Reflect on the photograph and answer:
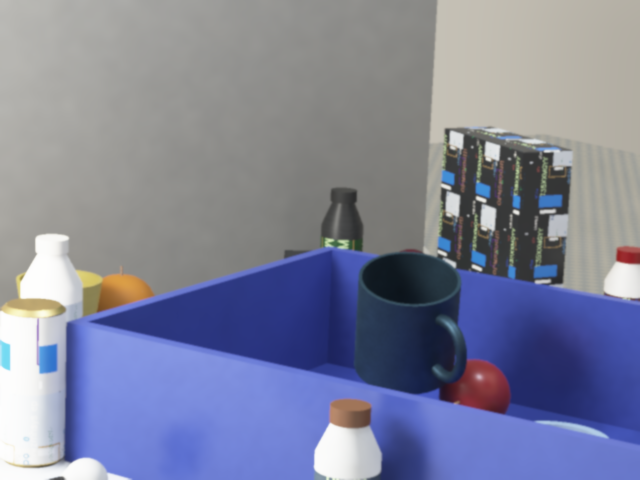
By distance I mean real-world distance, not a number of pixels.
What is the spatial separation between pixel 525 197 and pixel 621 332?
0.283 meters

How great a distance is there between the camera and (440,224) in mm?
2051

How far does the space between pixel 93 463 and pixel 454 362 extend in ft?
1.192

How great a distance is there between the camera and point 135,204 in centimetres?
200.6

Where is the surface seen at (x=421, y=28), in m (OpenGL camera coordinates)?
(0.123, 0.256, -2.208)

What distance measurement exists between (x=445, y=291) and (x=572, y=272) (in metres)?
3.780

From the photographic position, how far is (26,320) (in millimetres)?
1473

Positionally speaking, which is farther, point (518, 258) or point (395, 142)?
point (395, 142)

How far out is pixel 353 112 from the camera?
7.116ft

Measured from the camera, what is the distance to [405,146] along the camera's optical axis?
2.229 meters

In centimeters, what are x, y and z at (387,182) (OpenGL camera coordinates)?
(8.2, 7.0, -222.3)

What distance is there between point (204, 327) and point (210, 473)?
23.2cm

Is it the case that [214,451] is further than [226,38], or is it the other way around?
[226,38]

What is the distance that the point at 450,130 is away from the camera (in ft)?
6.627

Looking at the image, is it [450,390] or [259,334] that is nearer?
[450,390]

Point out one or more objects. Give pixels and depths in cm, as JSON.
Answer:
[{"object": "can", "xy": [32, 382], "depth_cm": 148.4}, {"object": "box", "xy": [504, 205], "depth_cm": 192.7}]

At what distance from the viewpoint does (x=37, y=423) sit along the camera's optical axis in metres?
1.493

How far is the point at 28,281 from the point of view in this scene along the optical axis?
169.4 centimetres
